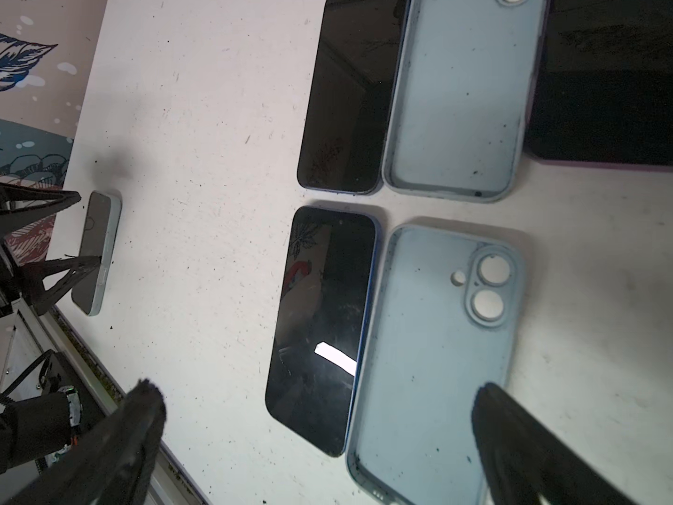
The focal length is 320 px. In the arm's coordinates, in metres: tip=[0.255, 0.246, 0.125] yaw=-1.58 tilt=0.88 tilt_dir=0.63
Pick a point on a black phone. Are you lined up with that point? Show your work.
Black phone: pixel (363, 19)
Spot straight below the gripper: (428, 345)
Error right in the image ~ -0.027 m
Error up in the image ~ 0.207 m
Image right, in the arm's axes = (cos(yaw), sin(yaw)) = (cos(-1.58), sin(-1.58)) = (-0.009, -1.000)
Image up, in the arm's axes = (-sin(yaw), cos(yaw)) = (1.000, -0.009)
Move = error right * image right + error up * image up = -0.027 * (-0.009, -1.000) + 0.207 * (1.000, -0.009) = (0.207, 0.025) m
New position = tip + move = (0.255, 0.246) + (0.207, 0.025) = (0.462, 0.271) m
Length of the move = sqrt(0.207**2 + 0.025**2) = 0.209 m
Lined up (within 0.02 m)? 0.209 >= 0.02, so no
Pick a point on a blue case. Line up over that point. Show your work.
Blue case: pixel (473, 35)
Spot straight below the gripper: (428, 345)
Error right in the image ~ 0.040 m
Error up in the image ~ 0.168 m
Image right, in the arm's axes = (cos(yaw), sin(yaw)) = (cos(-1.58), sin(-1.58)) = (-0.009, -1.000)
Image up, in the arm's axes = (-sin(yaw), cos(yaw)) = (1.000, -0.009)
Move = error right * image right + error up * image up = 0.040 * (-0.009, -1.000) + 0.168 * (1.000, -0.009) = (0.168, -0.042) m
New position = tip + move = (0.255, 0.246) + (0.168, -0.042) = (0.423, 0.204) m
Length of the move = sqrt(0.168**2 + (-0.042)**2) = 0.173 m
Lined up before moving (within 0.02 m)? 0.173 >= 0.02, so no
